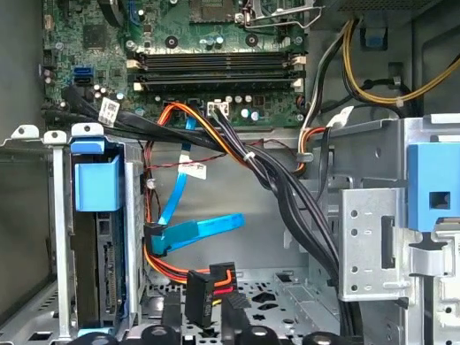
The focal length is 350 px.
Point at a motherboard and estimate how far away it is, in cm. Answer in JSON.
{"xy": [148, 33], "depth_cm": 32.6}
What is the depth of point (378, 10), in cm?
29.5
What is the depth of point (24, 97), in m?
0.28
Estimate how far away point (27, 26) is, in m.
0.29
